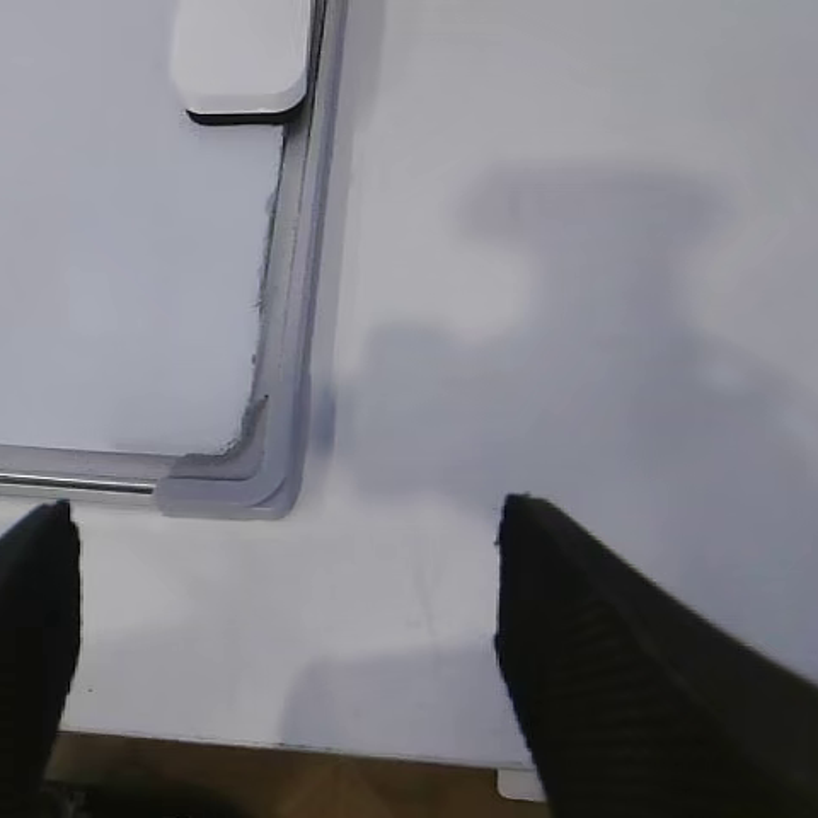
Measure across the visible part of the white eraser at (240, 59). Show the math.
Real span ≈ 6.0 cm
Edges: (171, 59), (307, 59)
Apparent span = 307 − 171 = 136 px
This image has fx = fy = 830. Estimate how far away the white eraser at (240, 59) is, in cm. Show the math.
Distance = focal length × real span / apparent span = 830 × 6.0 / 136 = 36.6 cm
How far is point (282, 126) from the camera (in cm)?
38.2
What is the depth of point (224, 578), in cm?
30.5
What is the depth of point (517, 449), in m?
0.317
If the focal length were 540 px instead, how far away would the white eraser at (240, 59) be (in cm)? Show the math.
Distance = focal length × real span / apparent span = 540 × 6.0 / 136 = 23.8 cm
